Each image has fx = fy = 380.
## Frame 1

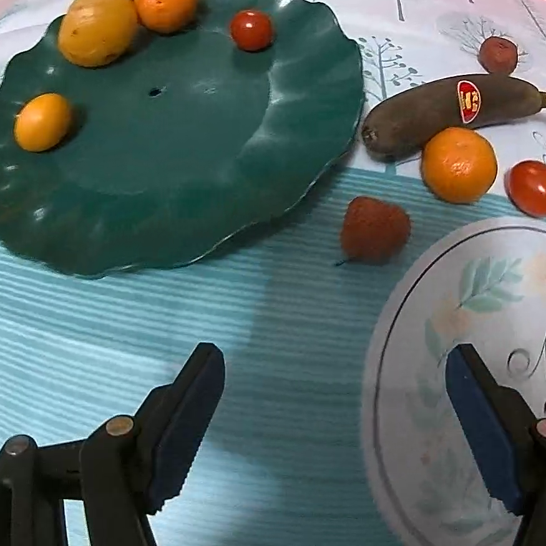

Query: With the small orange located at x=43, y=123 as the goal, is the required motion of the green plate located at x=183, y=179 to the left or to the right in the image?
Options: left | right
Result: left
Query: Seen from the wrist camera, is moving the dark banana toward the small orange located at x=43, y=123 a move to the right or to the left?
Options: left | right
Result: left
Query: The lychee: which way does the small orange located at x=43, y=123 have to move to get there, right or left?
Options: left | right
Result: right
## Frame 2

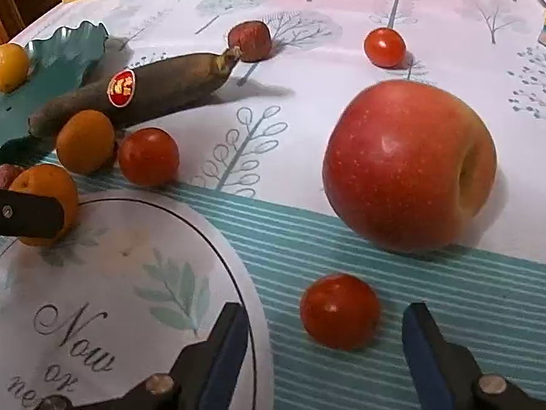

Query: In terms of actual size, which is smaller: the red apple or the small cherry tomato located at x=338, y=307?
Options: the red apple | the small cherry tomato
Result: the small cherry tomato
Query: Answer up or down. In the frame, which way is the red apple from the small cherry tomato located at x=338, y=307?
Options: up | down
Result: up
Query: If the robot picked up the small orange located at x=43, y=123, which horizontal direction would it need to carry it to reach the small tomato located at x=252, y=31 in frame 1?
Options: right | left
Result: right
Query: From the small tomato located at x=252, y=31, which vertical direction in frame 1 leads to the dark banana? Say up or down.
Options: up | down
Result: down
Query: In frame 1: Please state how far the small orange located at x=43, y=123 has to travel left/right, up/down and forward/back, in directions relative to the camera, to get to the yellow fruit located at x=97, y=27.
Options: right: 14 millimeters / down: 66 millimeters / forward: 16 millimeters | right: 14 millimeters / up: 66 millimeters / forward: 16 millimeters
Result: right: 14 millimeters / up: 66 millimeters / forward: 16 millimeters
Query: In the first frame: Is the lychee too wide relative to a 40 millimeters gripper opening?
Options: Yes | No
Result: No
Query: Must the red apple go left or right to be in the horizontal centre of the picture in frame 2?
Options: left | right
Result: left
